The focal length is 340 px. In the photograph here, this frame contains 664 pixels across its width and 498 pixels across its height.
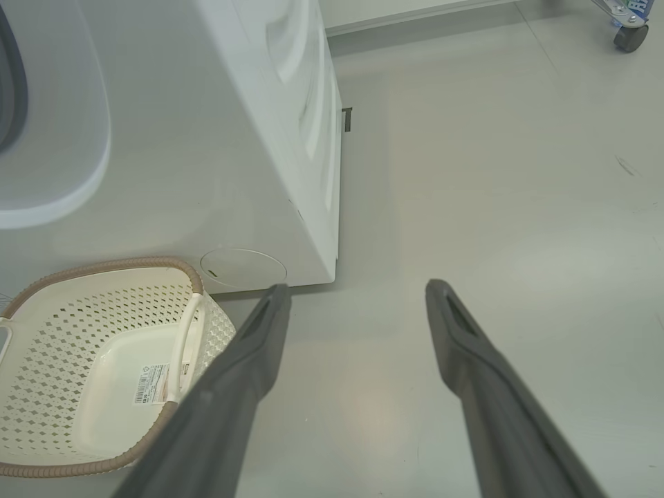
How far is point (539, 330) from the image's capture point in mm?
398

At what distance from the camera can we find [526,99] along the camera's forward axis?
2.048ft

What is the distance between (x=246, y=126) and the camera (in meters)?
0.259

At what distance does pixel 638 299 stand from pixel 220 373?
51.0cm

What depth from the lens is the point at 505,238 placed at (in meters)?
0.477

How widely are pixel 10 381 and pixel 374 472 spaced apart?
0.448m

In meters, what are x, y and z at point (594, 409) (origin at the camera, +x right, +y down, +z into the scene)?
(0.282, 0.174, 0.340)

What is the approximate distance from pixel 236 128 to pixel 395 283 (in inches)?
12.09

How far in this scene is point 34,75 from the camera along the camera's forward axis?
24.9 cm

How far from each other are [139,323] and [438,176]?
52.9cm

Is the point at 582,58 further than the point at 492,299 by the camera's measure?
Yes

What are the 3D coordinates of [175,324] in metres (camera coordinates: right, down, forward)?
(-0.231, 0.111, 0.519)

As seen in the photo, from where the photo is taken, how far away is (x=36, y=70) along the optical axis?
0.246 m

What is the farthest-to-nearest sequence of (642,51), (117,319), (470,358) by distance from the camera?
(642,51), (117,319), (470,358)

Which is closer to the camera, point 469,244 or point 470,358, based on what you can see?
point 470,358

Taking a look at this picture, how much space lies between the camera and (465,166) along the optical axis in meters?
0.568

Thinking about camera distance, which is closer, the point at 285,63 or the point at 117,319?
the point at 285,63

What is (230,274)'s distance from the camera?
1.518ft

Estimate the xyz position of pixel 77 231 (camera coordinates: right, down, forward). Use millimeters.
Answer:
(-279, -19, 387)

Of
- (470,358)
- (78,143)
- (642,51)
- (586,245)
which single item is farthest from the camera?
(642,51)

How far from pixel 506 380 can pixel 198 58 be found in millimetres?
240

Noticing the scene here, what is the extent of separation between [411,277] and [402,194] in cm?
15.7

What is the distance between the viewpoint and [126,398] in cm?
48.2
